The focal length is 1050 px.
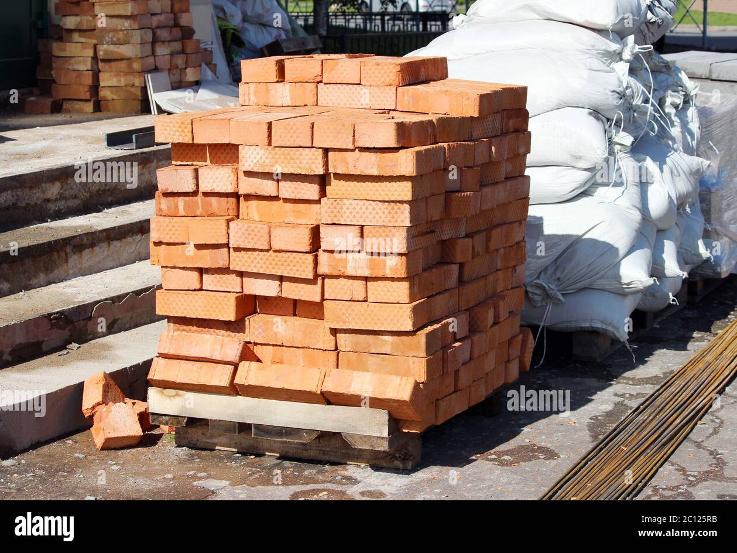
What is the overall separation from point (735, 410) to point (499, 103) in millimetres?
2448

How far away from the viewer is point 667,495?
5230 mm

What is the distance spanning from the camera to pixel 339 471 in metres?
5.51

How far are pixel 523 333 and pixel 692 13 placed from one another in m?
32.5

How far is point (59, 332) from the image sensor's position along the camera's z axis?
6.38 metres

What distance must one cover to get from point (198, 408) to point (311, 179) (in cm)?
140

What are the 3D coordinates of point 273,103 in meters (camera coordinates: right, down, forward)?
(-0.54, -0.98, 5.98)

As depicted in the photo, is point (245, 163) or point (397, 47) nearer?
point (245, 163)

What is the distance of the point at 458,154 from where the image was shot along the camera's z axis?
18.0 ft

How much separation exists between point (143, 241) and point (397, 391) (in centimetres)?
315

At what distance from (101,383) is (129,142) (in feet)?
10.9

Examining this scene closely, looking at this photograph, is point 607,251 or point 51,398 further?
point 607,251

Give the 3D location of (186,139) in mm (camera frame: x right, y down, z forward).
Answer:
(-969, -727, 5568)

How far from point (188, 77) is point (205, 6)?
1268mm

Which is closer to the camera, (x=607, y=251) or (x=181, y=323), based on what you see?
(x=181, y=323)

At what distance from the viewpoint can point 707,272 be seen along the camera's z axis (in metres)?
8.83

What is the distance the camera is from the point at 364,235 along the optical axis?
5219mm

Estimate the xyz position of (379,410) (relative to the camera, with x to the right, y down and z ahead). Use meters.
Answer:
(0.05, 0.68, 5.29)

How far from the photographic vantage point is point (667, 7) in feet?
28.0

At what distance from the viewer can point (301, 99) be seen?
589 centimetres

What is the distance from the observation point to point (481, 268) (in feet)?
19.4
